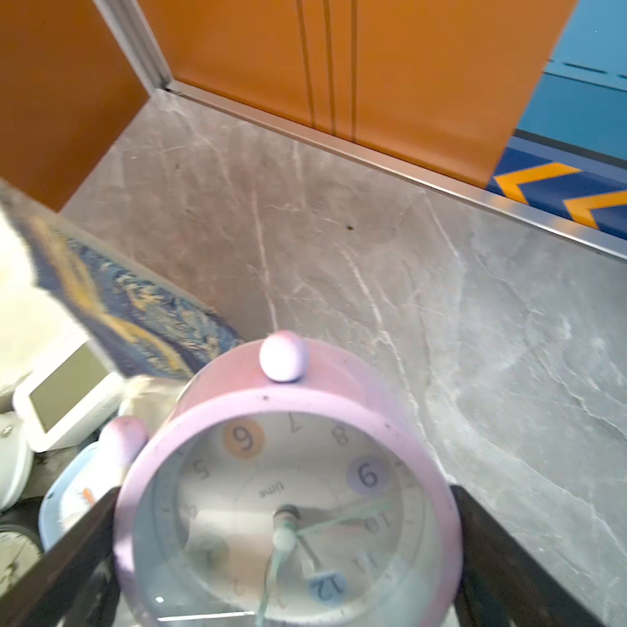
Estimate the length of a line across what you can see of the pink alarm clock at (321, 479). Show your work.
Real size ≈ 7.1 cm
Edges: (125, 479), (444, 479)
Size in the image = 444 - 125 = 319 px
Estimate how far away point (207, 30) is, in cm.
53.4
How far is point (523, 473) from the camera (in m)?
0.349
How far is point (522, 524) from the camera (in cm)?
33.4
